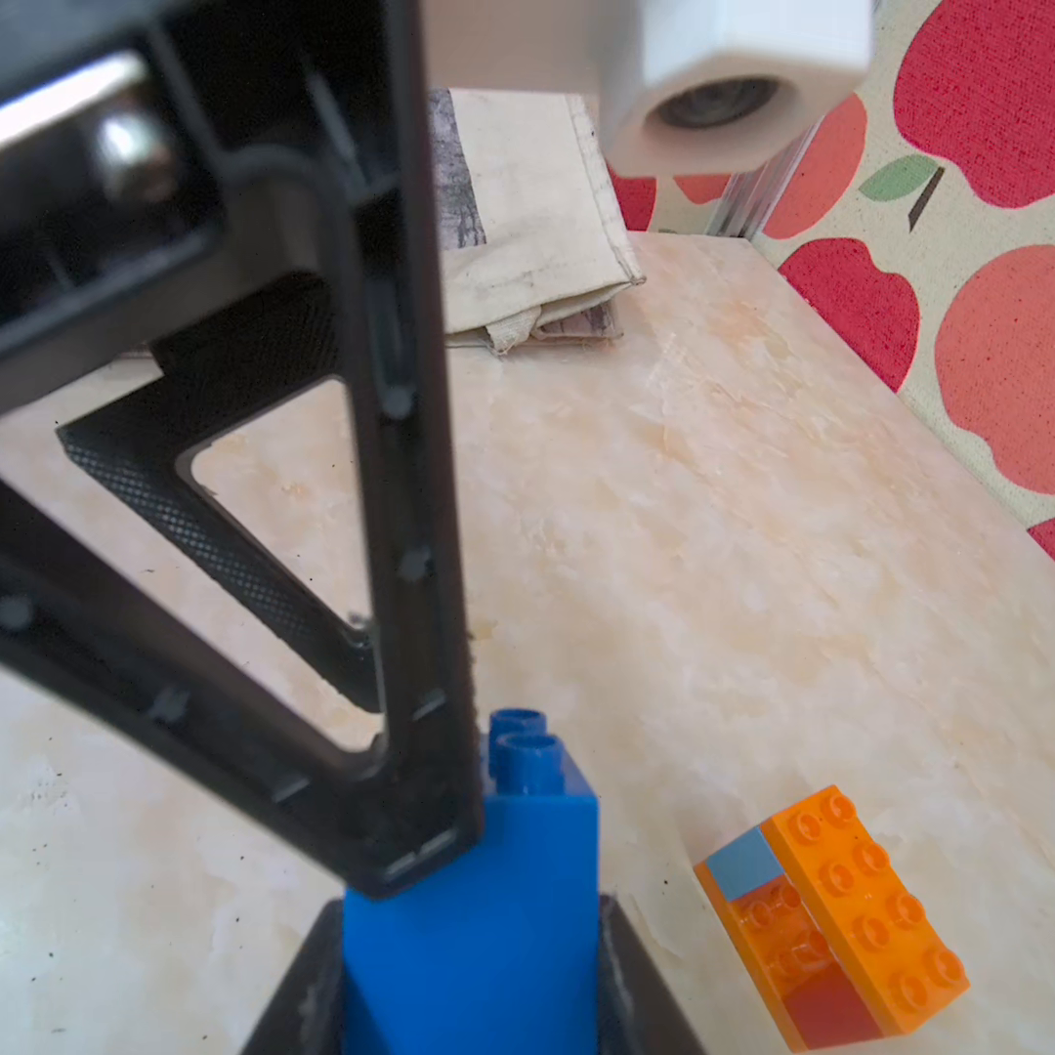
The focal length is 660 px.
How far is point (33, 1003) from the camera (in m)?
0.198
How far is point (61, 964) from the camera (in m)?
0.205
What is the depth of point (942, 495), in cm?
48.0
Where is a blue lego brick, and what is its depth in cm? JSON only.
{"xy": [447, 930], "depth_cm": 7.7}
